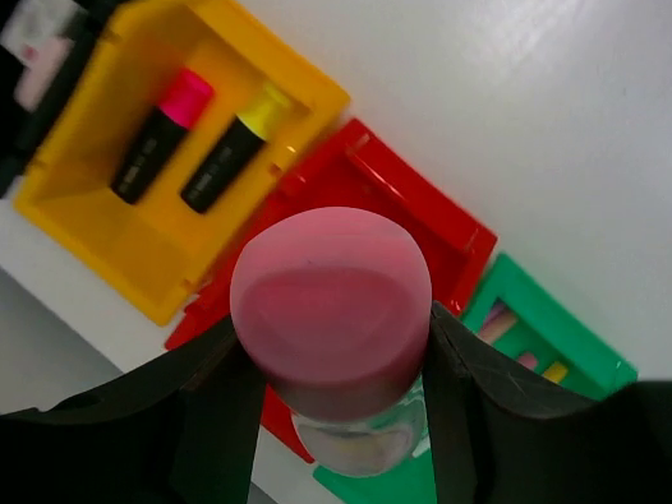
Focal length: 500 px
**Is the surface at <639, 100> less than 470 mm away from where the picture was taken? (Y/N)**
Y

**How much deeper does the surface at <645, 366> sit in the image than the surface at <380, 366>, in mm? No need to be exact.**
about 233 mm

**The surface at <254, 29> and the surface at <118, 394>: which one is nearer to the camera?**
the surface at <118, 394>

